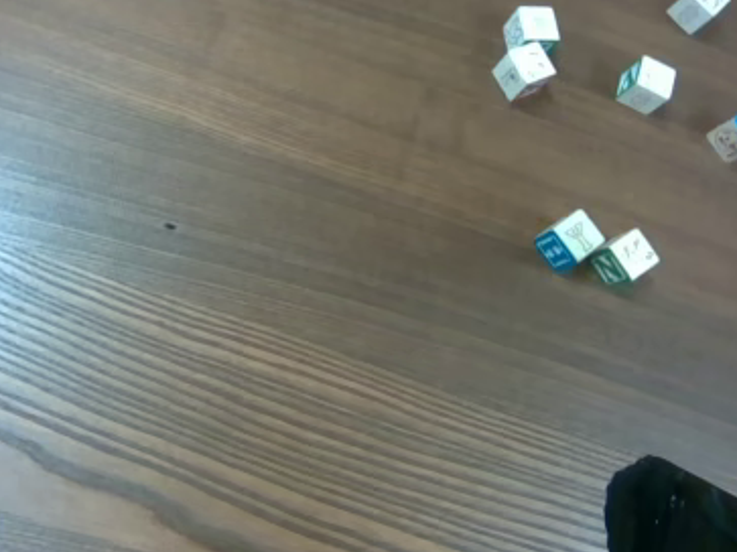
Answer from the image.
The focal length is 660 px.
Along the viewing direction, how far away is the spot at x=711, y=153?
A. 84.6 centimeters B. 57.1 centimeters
B. 57.1 centimeters
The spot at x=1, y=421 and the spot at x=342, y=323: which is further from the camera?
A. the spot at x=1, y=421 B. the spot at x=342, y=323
B. the spot at x=342, y=323
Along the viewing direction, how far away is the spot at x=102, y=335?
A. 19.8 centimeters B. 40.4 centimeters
B. 40.4 centimeters
